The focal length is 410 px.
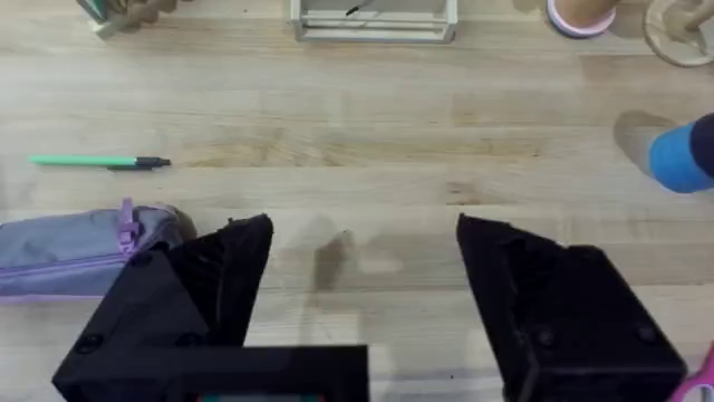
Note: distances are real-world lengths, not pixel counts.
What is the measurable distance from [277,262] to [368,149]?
0.523ft

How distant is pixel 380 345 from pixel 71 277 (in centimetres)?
28.6

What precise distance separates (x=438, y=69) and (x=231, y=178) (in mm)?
269

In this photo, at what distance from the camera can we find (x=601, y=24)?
48.2 centimetres

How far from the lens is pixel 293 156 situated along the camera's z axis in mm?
454

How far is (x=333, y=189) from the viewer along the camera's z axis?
17.65 inches

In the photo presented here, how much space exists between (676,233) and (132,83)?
635mm

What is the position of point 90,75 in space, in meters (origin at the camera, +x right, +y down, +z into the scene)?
(-0.307, -0.136, 0.462)

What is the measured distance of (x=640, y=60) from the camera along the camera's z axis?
0.495m

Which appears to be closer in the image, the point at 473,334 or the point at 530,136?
the point at 473,334

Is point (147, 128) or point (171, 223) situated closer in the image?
point (171, 223)

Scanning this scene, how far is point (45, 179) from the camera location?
17.22 inches

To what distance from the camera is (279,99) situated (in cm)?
46.6

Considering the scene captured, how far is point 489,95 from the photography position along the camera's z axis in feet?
1.567

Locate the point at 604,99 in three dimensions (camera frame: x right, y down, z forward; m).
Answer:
(0.286, -0.113, 0.483)

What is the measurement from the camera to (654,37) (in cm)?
49.4

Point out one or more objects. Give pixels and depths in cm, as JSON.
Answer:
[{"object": "bag", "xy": [77, 251], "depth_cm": 34.7}]

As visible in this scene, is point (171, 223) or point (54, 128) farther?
point (54, 128)
